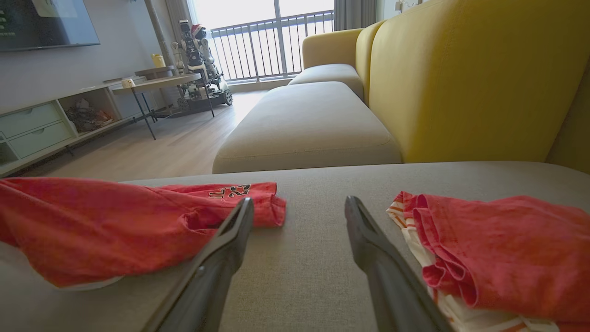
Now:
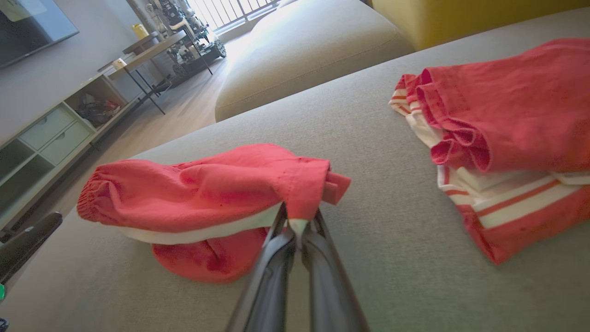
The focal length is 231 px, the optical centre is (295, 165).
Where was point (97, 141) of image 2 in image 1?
[74, 145]
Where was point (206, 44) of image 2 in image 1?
[216, 89]
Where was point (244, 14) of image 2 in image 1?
[257, 76]
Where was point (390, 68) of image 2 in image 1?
[386, 174]
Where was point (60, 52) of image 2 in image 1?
[73, 54]
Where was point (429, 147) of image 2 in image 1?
[421, 265]
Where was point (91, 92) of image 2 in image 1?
[88, 99]
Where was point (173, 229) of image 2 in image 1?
hidden
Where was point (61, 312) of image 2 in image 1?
out of view
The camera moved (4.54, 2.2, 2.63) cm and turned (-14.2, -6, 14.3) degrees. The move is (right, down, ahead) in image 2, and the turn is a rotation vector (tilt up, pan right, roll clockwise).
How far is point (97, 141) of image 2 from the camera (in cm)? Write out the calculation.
In image 1: (74, 145)
Lens distortion: too large to triangulate
Estimated depth: about 222.2 cm
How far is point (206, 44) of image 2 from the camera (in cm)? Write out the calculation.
In image 1: (216, 89)
Lens distortion: small
With the camera's turn undone = (216, 89) rotated by (14.2, 6, -14.3) degrees = (210, 45)
Shift in x = 210 - 206 = 4 px, too small to triangulate
Estimated depth: about 254.9 cm
